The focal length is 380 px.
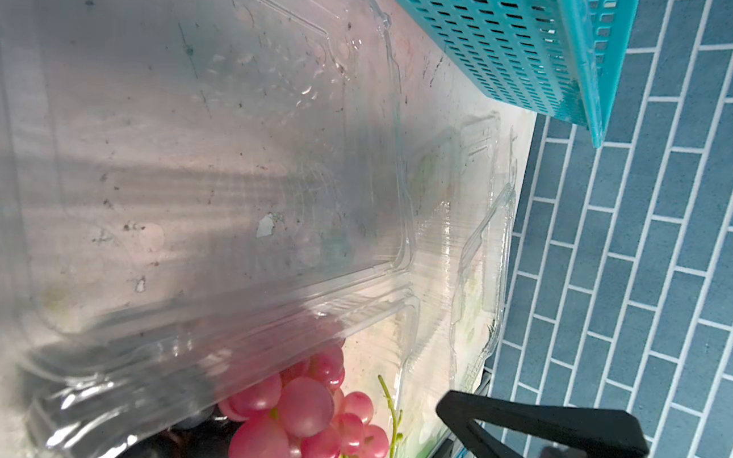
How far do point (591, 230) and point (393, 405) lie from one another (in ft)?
1.532

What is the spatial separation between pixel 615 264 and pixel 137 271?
0.682 meters

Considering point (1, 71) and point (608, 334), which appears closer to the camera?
point (1, 71)

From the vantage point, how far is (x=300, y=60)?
0.175m

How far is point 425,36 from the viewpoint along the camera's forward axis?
26.6 centimetres

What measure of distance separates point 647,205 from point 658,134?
3.83 inches

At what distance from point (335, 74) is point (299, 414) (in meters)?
0.152

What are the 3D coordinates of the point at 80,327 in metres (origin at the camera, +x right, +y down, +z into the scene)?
(-0.093, 0.030, 0.118)

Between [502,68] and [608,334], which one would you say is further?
[608,334]

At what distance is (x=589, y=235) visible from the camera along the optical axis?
0.637m

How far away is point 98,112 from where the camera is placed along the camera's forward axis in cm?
11.1

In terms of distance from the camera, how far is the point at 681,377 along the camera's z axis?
58.5 cm

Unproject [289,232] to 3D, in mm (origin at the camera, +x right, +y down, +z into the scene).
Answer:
(-40, 3, 191)

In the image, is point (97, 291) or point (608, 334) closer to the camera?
point (97, 291)

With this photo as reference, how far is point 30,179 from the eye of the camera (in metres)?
0.101

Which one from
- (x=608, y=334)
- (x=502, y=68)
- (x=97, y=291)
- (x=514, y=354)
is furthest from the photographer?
(x=514, y=354)

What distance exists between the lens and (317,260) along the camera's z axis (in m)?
0.214

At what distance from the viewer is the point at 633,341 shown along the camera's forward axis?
61.4 centimetres

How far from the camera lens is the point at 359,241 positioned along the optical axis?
0.813 ft

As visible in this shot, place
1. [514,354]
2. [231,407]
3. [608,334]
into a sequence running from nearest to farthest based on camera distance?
[231,407]
[608,334]
[514,354]

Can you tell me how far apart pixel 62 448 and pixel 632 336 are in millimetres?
720

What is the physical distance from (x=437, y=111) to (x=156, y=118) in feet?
0.737

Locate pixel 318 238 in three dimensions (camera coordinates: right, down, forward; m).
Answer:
(-0.027, 0.006, 0.212)
